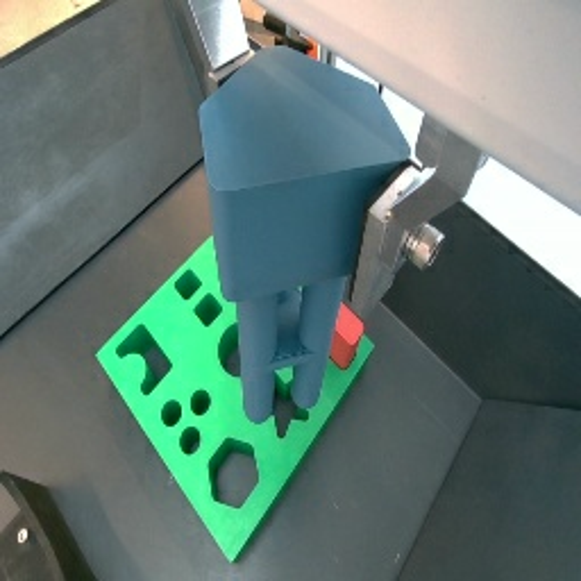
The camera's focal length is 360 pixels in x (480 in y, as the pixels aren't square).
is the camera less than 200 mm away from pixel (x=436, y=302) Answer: No
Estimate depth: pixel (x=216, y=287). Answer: Approximately 441 mm
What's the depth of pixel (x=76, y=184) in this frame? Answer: Approximately 494 mm
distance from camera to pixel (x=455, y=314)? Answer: Approximately 427 mm
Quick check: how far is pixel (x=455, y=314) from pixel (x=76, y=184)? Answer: Approximately 521 mm
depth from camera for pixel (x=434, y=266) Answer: Approximately 425 mm
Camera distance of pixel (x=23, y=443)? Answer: Approximately 412 mm
